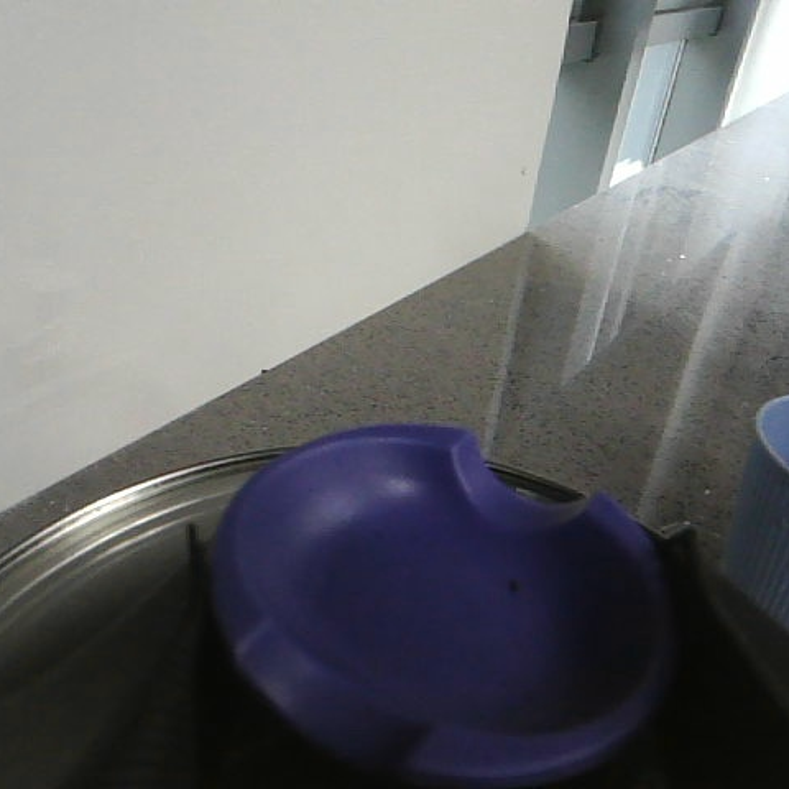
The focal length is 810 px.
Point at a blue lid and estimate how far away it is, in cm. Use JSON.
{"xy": [436, 610], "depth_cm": 11.6}
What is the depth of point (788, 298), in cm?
72.4
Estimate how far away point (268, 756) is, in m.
0.098
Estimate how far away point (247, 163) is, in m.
0.416
